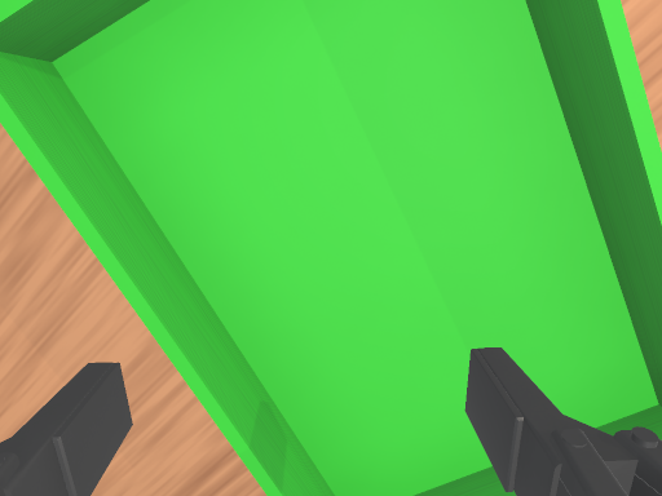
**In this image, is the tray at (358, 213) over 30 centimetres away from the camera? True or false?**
false

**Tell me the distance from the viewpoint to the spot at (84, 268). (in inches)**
7.2 inches

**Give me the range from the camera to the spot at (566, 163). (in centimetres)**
16.2 centimetres

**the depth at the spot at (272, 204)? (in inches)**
6.7 inches

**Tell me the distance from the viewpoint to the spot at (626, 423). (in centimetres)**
19.5 centimetres

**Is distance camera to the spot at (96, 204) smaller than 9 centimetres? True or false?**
false

